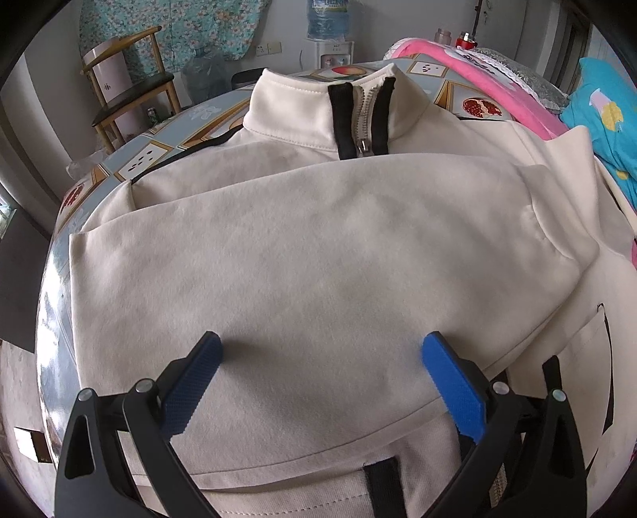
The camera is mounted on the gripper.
> Which one is farther, camera-wise: the point at column 191, row 157 or the point at column 491, row 299? Tell me briefly.
The point at column 191, row 157.
> Is the point at column 424, row 332 further away from the camera than the point at column 300, row 230?
No.
> Estimate how far from the lens the point at column 384, row 178 is. Roughly is fine. Tell me briefly.
Close to 5 inches.
